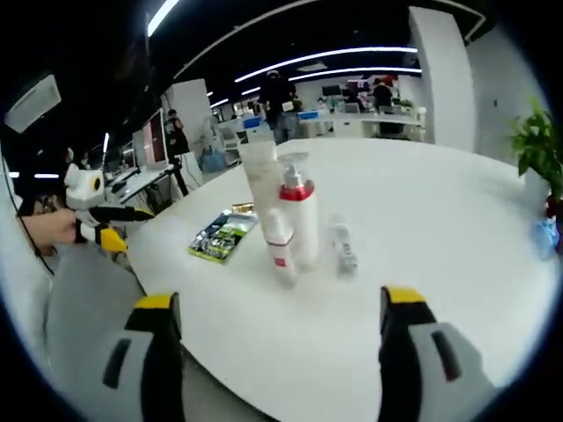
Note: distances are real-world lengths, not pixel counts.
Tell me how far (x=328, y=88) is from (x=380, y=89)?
72.13 inches

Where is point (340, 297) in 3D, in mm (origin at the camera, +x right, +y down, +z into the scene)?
(80, 115, 213)

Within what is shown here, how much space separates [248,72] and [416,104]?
465.8 centimetres

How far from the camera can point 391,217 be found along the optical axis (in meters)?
0.323

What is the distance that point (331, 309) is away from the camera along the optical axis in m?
0.201

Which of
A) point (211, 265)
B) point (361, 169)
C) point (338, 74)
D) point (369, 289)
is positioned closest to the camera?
point (369, 289)

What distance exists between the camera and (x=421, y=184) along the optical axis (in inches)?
15.91

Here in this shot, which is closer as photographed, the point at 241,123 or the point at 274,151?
the point at 274,151

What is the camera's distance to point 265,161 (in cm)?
22.0

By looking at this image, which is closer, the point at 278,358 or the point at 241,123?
the point at 278,358

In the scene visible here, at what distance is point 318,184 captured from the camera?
20.40 inches

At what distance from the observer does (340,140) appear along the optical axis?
3.235ft

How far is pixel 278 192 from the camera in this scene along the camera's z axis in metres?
0.234

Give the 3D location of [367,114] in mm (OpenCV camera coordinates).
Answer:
(1417, -1548, 2466)

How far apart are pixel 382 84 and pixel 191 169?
3926 millimetres

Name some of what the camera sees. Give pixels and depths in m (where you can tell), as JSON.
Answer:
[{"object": "tube", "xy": [259, 180], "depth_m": 0.238}, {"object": "potted plant", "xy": [536, 145]}, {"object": "small clear bottle", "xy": [343, 246]}]

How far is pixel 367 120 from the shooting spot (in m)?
1.952

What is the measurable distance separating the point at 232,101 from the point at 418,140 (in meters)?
4.701
